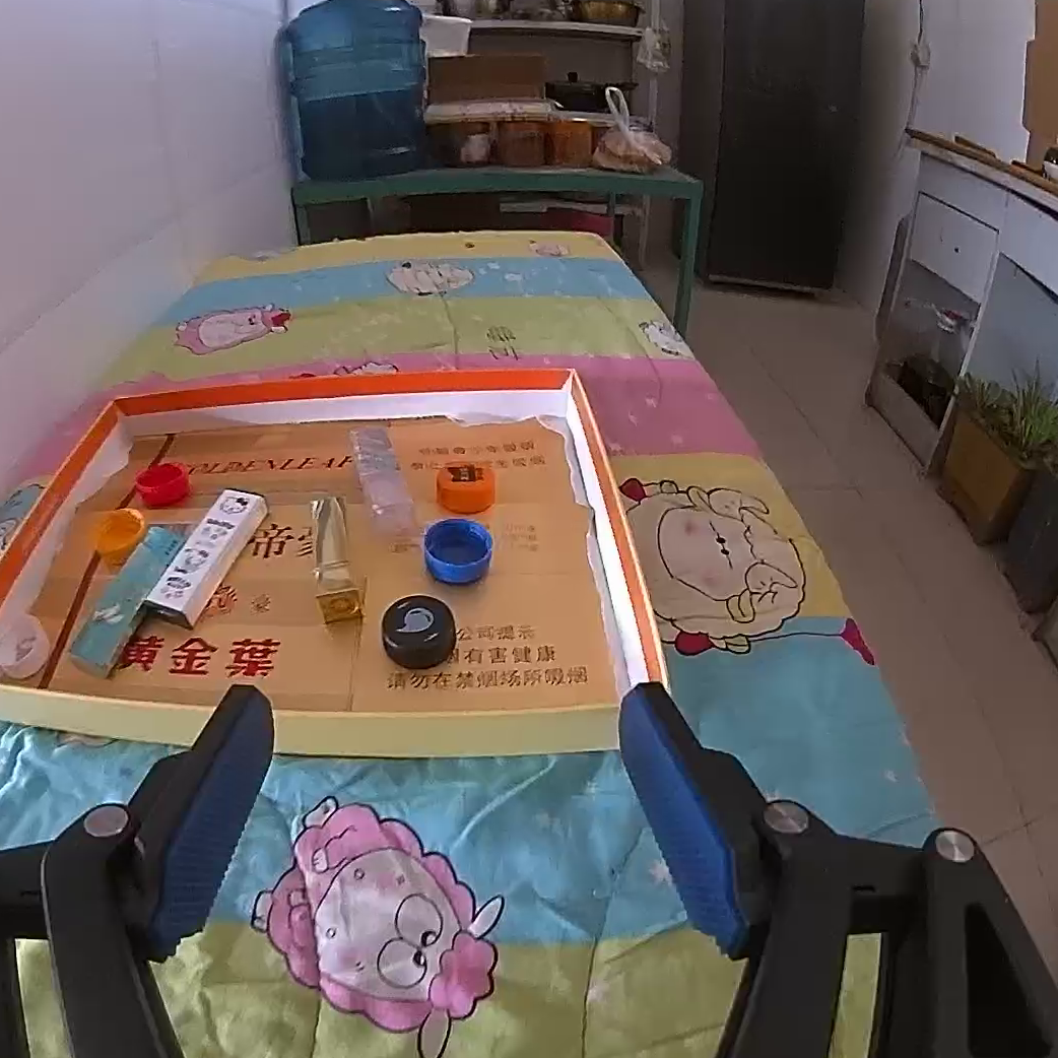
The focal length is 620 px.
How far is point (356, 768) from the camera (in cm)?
20.9
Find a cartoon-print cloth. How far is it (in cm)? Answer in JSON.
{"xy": [432, 945], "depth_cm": 16.3}
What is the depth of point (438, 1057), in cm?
13.4
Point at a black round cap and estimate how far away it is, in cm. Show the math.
Location: (419, 629)
Opposite edges: (382, 632), (456, 632)
Size in the image = 456 - 382 = 74 px
True size ≈ 2.9 cm
Depth = focal length · true size / size in the image = 620 · 2.9 / 74 = 24.3 cm
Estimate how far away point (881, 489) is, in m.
1.13
